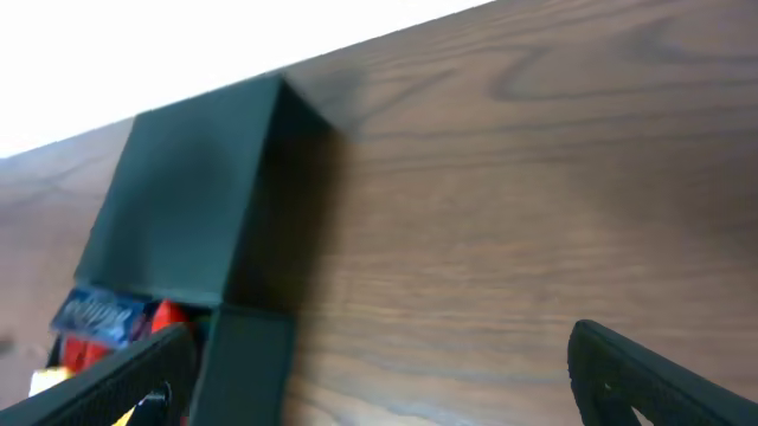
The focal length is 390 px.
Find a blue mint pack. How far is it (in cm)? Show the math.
Pixel: (101, 315)
Edge pixels: (94, 341), (106, 291)
Span in the image = sqrt((106 - 94)^2 + (341 - 291)^2) = 51 px
Physical span ≈ 4.0 cm
Depth = focal length * physical span / span in the image = 390 * 4.0 / 51 = 30.6 cm
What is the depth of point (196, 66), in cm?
49.2
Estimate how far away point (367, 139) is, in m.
0.345
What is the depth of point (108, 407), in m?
0.069
